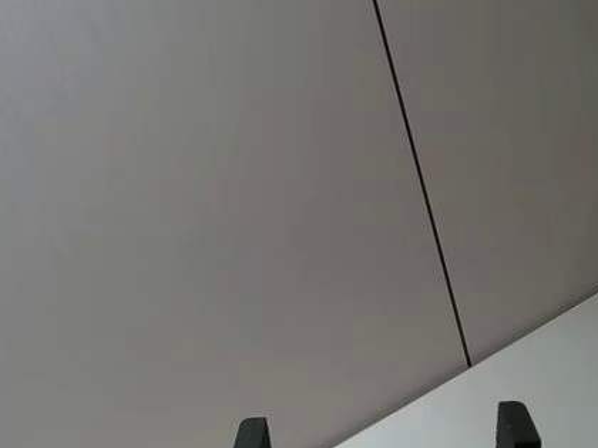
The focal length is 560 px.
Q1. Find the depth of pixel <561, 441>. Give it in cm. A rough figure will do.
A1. 44 cm from the camera.

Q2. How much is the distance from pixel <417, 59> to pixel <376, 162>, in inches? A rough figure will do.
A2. Somewhere around 4 in.

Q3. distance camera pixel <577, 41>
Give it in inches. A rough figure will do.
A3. 23 in or so.

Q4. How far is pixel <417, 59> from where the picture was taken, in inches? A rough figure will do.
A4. That's 21 in.

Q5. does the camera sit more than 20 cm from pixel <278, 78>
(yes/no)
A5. yes

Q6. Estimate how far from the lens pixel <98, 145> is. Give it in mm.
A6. The depth is 446 mm.

